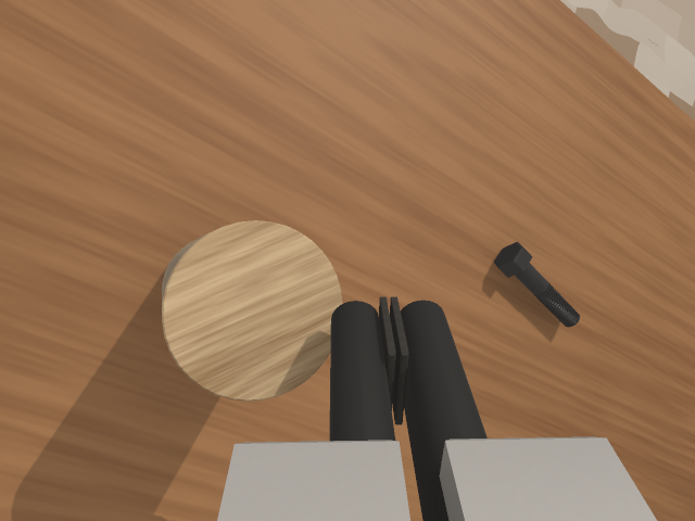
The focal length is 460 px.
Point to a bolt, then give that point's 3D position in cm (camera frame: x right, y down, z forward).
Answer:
[534,282], at (7.5, 0.9, 18.6)

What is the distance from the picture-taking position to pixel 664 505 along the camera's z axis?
230mm

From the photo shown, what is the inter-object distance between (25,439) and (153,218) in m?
0.071

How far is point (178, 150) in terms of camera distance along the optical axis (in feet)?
0.474

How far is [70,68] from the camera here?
133 mm

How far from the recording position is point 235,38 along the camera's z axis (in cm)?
15.1

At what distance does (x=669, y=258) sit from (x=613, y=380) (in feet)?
0.226

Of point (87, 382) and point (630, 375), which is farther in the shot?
point (630, 375)

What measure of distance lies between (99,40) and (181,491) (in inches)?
5.48

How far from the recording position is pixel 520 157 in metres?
0.195

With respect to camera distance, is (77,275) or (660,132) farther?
(660,132)

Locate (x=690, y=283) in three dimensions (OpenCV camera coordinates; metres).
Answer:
(0.175, 0.012, 0.236)

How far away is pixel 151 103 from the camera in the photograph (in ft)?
0.465

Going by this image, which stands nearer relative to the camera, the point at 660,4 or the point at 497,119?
the point at 497,119

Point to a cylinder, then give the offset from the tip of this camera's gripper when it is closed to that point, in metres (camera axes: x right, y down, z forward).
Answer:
(250, 309), offset (-0.027, -0.005, -0.005)

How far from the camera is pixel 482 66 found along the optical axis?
0.615 ft

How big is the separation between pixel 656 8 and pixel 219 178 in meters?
0.228

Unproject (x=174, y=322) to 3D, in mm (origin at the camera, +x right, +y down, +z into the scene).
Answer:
(-32, 11, 85)

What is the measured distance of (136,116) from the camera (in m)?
0.140
